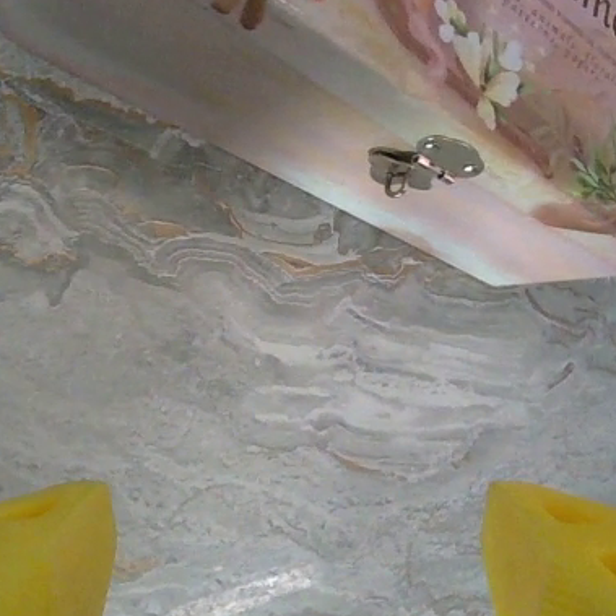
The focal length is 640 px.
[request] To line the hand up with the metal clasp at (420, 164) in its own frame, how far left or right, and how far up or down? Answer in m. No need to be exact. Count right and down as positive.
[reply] [0.04, -0.02]
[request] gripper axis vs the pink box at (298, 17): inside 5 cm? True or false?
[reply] False
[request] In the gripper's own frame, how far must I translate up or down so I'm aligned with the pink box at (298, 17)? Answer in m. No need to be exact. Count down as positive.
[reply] -0.06
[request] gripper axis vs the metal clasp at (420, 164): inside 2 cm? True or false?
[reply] False
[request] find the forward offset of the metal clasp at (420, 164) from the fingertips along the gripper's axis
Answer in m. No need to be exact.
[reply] 0.11
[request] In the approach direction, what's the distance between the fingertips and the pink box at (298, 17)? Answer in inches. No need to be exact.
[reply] 3
